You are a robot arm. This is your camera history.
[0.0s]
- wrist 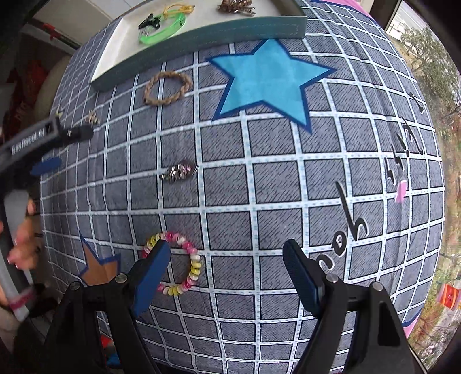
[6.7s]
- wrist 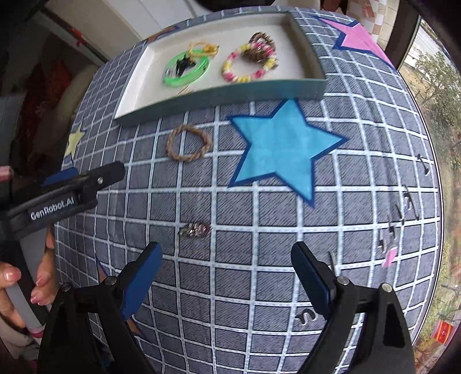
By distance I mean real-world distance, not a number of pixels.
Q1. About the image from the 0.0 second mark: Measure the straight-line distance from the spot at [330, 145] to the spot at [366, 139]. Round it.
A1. about 4 cm

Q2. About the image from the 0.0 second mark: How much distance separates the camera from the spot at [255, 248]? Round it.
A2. about 15 cm

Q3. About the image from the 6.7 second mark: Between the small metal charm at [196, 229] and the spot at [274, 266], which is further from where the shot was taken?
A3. the small metal charm at [196, 229]

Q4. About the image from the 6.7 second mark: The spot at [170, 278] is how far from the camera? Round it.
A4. about 19 cm

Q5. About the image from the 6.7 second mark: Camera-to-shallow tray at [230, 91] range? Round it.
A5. about 17 cm

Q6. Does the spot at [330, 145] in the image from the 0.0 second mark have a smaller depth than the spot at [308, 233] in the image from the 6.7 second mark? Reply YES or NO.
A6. YES

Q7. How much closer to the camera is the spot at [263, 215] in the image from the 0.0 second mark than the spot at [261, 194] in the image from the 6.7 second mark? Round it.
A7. 3 cm

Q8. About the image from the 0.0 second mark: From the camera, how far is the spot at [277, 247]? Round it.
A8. about 14 cm

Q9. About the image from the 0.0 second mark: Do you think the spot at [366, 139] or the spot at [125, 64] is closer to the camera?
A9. the spot at [366, 139]

